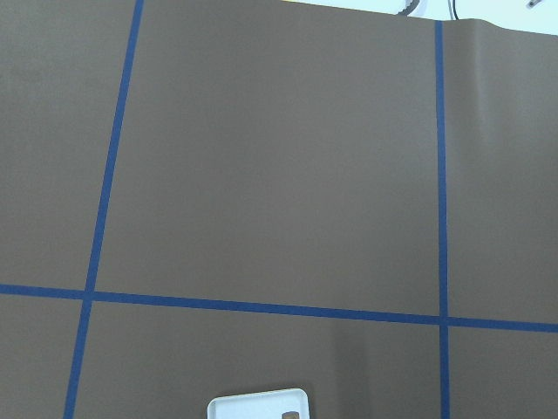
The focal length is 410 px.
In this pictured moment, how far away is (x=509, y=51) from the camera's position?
55.0 centimetres

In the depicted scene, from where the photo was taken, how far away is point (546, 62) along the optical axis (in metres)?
0.553

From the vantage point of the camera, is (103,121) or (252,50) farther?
(252,50)

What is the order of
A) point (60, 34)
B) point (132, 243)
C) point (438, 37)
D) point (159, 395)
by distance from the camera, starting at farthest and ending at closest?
point (438, 37)
point (60, 34)
point (132, 243)
point (159, 395)

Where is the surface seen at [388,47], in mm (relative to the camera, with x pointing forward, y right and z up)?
(537, 144, 217)

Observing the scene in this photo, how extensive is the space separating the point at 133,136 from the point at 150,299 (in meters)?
0.192

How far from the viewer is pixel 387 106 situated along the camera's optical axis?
20.41 inches

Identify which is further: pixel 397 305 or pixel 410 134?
pixel 410 134

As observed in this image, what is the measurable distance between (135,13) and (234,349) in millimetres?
431

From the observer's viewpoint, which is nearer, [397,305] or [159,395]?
[159,395]

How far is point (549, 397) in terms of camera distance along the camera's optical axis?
457 millimetres

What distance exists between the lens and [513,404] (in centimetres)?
45.3

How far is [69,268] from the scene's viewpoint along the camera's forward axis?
0.444 m

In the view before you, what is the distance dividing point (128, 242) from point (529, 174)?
0.498m

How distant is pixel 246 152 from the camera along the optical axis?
49.0cm

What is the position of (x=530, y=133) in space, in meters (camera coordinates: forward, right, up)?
(0.528, 0.328, 0.102)

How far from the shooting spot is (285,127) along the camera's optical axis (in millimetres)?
501

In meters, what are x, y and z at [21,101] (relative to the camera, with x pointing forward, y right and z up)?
(0.479, -0.306, 0.131)

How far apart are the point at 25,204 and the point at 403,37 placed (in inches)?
20.11

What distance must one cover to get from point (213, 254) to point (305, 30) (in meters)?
0.315

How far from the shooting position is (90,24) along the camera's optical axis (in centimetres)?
50.8

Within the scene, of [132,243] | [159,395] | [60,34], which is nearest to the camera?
[159,395]

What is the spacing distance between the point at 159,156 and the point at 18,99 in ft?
0.597
